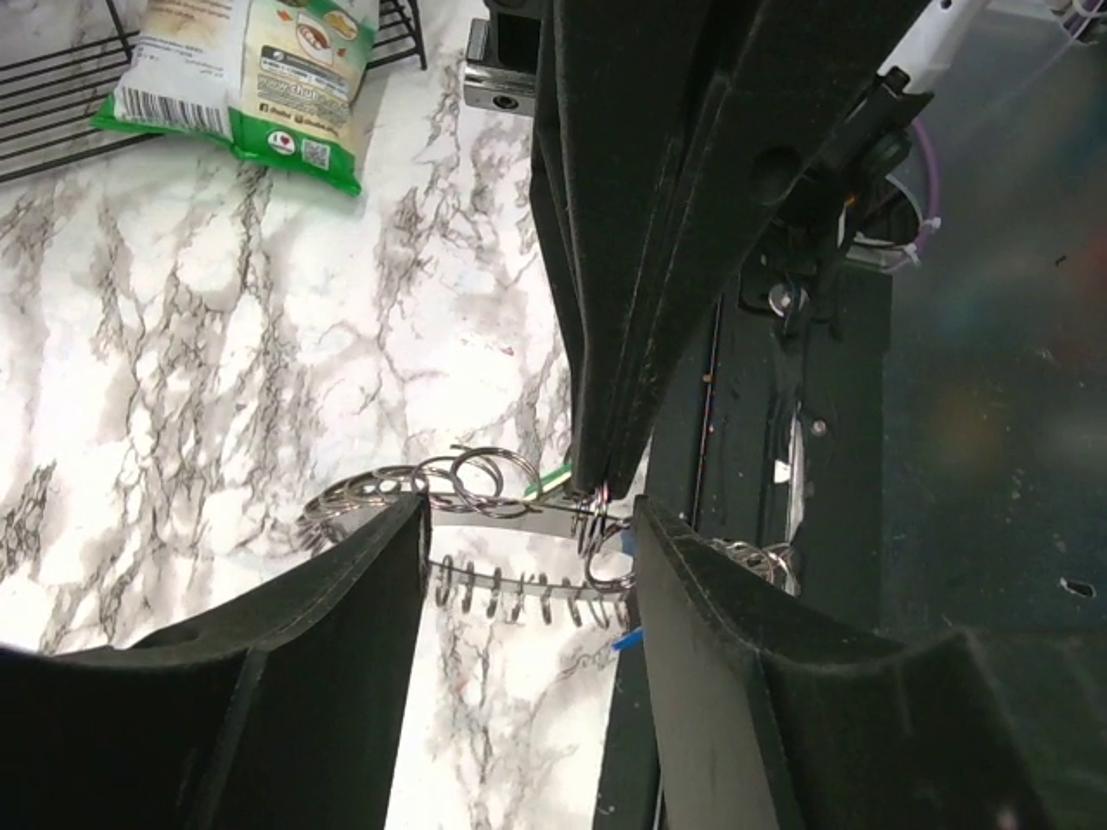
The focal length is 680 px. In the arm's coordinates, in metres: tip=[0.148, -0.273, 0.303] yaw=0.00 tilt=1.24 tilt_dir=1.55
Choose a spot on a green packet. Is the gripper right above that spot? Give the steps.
Green packet: pixel (260, 76)
Going straight down, the gripper lands at: (521, 621)
Error right in the picture ~ -0.180 m
Error up in the picture ~ 0.342 m
Picture right, in the arm's axes = (cos(yaw), sin(yaw)) = (cos(0.00), sin(0.00)) = (1.000, 0.000)
Picture up, in the arm's axes = (-sin(yaw), cos(yaw)) = (0.000, 1.000)
Move = error right * picture right + error up * picture up = -0.180 * (1.000, 0.000) + 0.342 * (0.000, 1.000) = (-0.180, 0.342) m
Goal = tip + move = (0.148, -0.273) + (-0.180, 0.342) = (-0.032, 0.069) m
Length of the move = sqrt((-0.180)**2 + 0.342**2) = 0.386 m
Lined up (within 0.02 m)? 0.386 >= 0.02, so no
